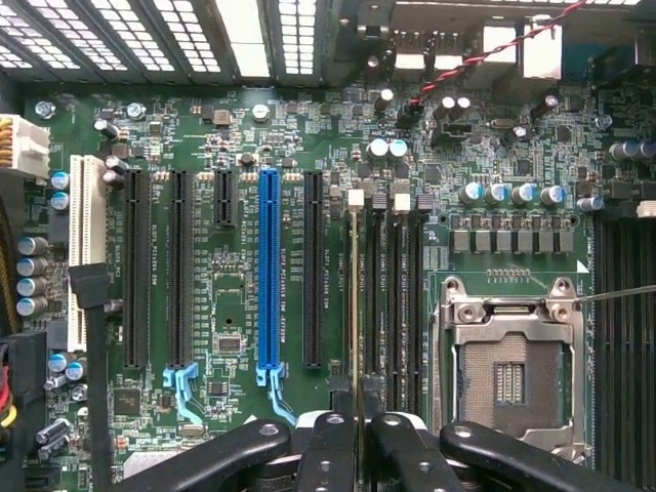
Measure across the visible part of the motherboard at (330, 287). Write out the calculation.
Physical size ≈ 27.0 cm
Opposite edges: (26, 288), (593, 287)
Apparent size = √((593 - 26)² + (288 - 287)²) = 567 px
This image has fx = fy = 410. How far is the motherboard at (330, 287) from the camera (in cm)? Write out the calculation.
Depth = focal length · physical size / apparent size = 410 · 27.0 / 567 = 19.5 cm
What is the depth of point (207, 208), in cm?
19.2
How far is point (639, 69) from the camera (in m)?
0.184
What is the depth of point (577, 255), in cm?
20.0
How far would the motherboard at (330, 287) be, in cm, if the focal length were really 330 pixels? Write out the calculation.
Depth = focal length · physical size / apparent size = 330 · 27.0 / 567 = 15.7 cm
